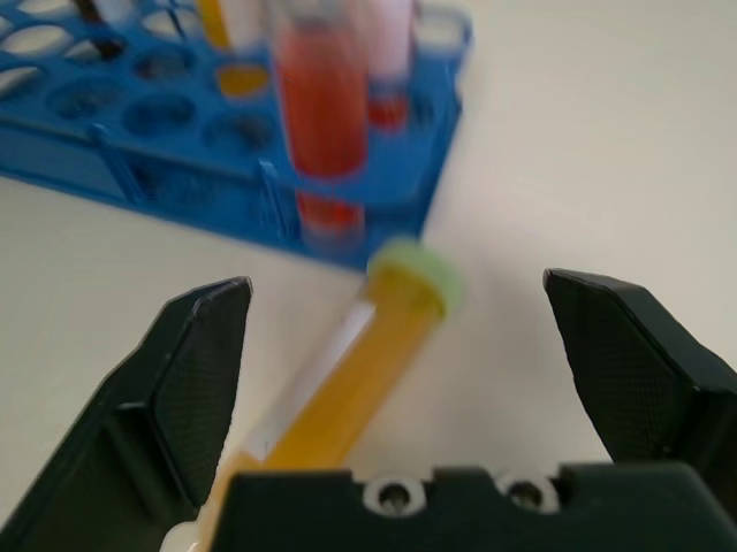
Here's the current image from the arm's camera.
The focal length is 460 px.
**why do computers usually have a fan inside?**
the fan moves air through to keep the parts from overheating.

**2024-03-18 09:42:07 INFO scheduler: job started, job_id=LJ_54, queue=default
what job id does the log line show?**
the job id in the log line is LJ_54.

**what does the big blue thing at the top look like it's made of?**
it looks like it's made of plastic.

**How far does the camera sit from the tube at 351,374?**
13.5 cm or so.

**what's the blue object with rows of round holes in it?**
a test tube rack

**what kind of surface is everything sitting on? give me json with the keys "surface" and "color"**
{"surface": "flat, plain surface", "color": "off-white"}

